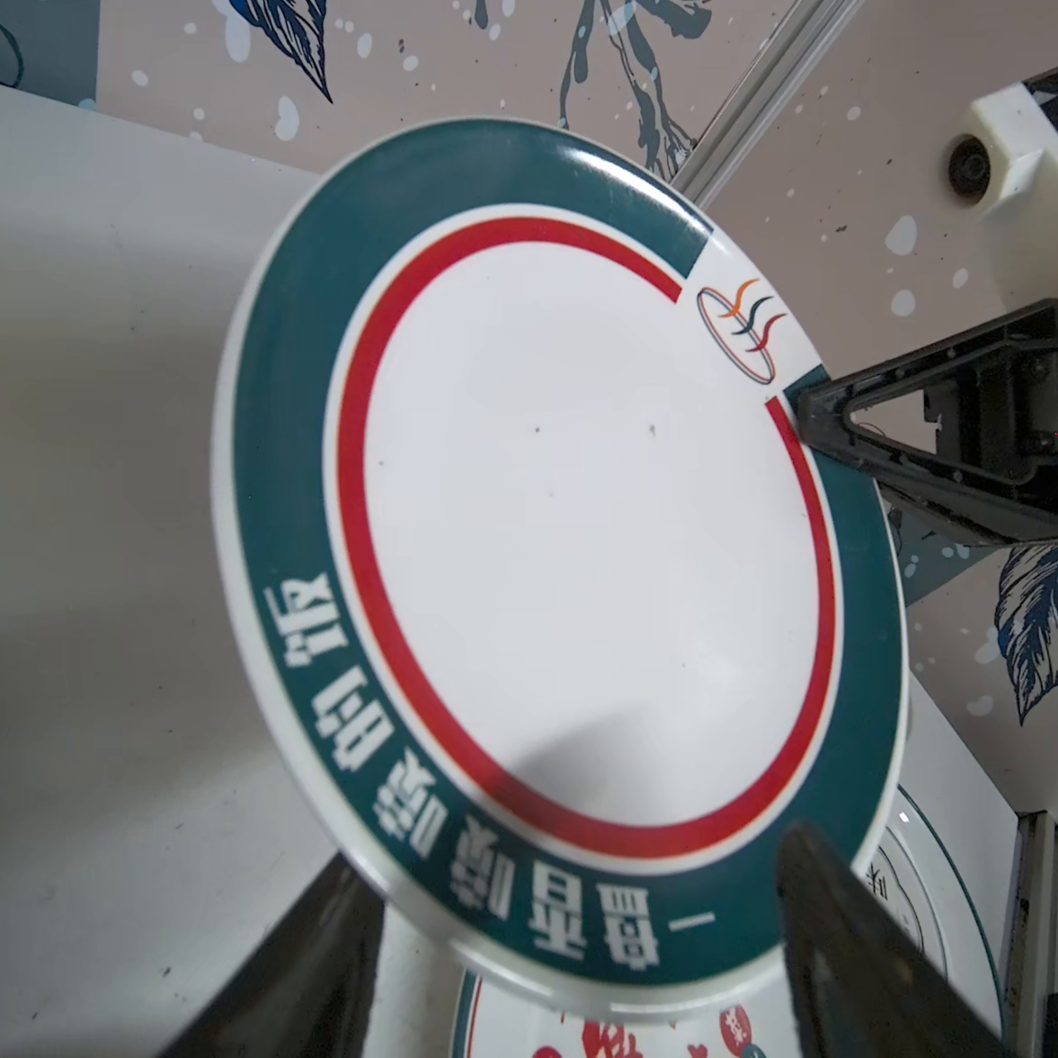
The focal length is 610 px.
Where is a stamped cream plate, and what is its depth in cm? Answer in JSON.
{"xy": [562, 588], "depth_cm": 13.6}
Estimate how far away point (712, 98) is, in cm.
66.8
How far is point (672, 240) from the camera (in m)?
0.18
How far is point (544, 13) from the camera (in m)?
0.50
